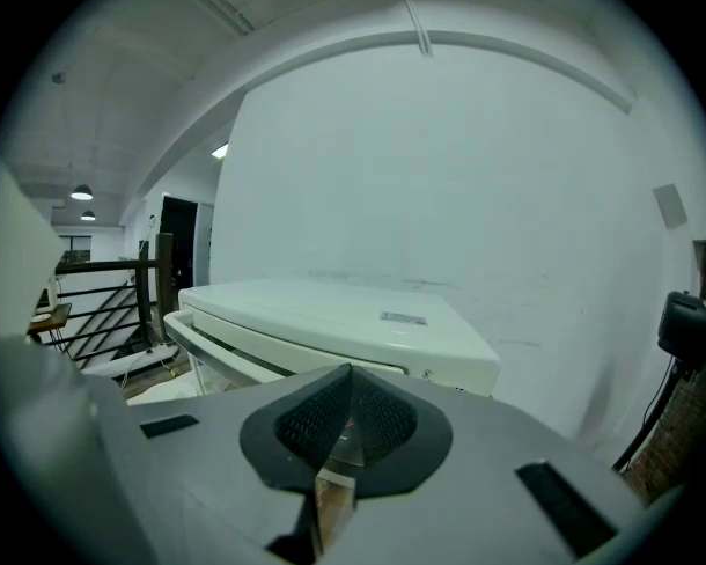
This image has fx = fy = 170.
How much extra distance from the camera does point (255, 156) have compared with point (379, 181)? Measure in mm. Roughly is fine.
140mm

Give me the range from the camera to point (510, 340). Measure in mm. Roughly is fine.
409mm

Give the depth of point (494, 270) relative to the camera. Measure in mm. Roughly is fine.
416mm

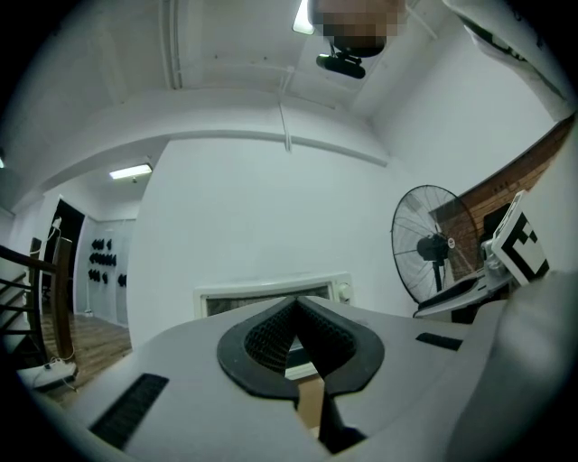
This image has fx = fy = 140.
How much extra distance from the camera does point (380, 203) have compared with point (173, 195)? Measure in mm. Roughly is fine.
467mm

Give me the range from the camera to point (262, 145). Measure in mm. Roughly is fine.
991mm

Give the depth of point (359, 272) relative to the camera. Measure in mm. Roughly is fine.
845mm

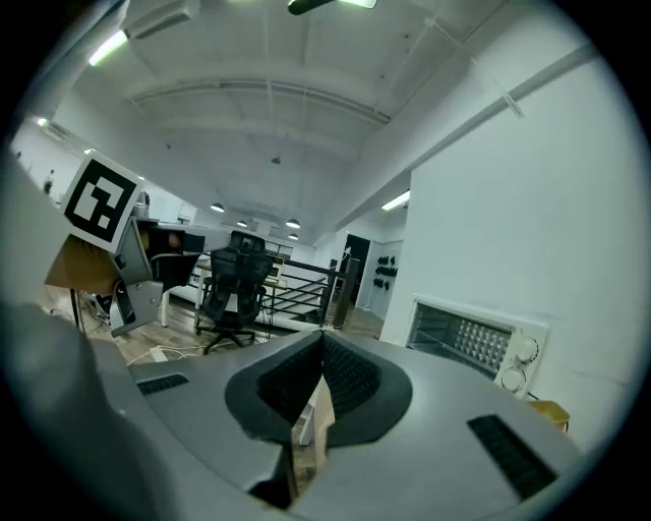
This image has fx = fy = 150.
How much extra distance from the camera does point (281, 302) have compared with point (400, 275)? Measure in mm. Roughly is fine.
1456mm

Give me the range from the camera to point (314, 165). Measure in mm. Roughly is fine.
3481mm

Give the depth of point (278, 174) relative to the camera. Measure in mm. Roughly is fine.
3979mm

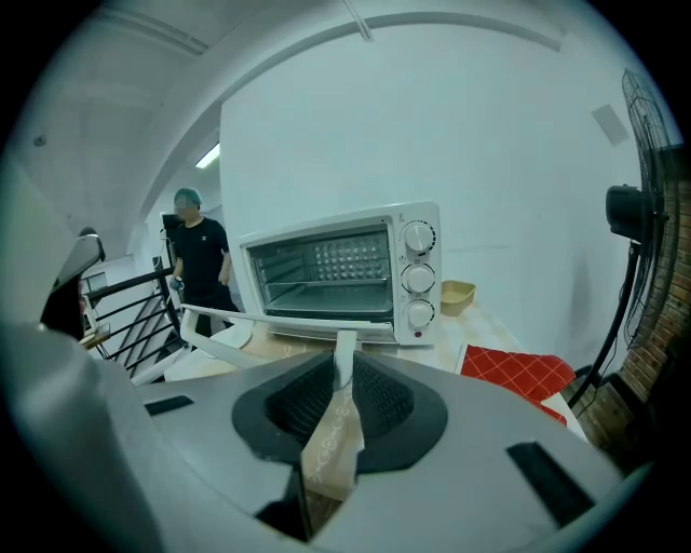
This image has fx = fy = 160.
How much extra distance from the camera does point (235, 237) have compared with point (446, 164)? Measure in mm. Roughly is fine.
377mm

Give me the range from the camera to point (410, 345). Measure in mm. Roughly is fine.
310mm

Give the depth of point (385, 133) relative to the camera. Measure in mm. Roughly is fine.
511mm

